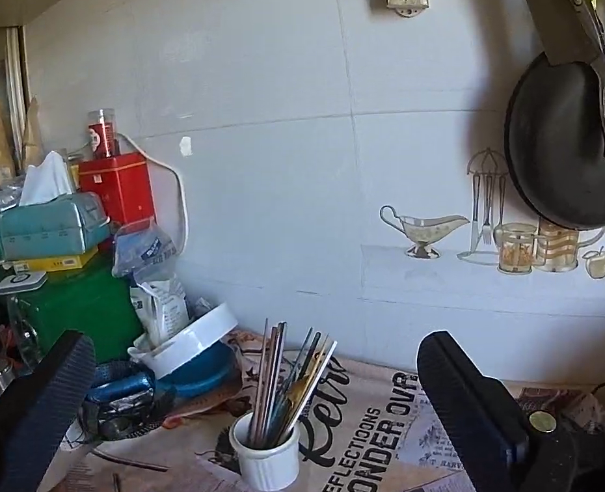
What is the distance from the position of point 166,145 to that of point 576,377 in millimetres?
853

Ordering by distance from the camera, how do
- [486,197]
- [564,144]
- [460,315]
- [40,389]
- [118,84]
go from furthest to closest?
[118,84] > [460,315] > [486,197] > [564,144] > [40,389]

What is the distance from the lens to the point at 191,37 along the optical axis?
2.031 ft

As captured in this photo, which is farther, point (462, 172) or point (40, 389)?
point (462, 172)

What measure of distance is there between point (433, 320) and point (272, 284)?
293mm

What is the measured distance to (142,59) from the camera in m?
0.676

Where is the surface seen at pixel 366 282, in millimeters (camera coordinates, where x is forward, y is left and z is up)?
(648, -105, -60)

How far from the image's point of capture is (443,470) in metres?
0.491

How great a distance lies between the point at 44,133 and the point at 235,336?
2.463 feet

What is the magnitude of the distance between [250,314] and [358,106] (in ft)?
1.446

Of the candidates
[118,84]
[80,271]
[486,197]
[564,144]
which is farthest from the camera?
[118,84]

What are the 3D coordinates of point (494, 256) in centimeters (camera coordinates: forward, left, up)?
(54.5, -28.4, -1.7)

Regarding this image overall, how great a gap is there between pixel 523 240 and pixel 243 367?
1.637 ft

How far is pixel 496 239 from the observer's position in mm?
535

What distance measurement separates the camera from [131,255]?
2.076ft

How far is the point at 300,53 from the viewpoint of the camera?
55.7 cm

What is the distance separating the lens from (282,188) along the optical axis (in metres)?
0.653

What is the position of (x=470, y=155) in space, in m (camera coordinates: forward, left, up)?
(0.513, -0.236, 0.120)

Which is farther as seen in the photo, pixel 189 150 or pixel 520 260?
pixel 189 150

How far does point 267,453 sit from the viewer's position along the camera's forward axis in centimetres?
45.4

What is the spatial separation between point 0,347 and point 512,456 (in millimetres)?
186

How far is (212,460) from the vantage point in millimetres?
547
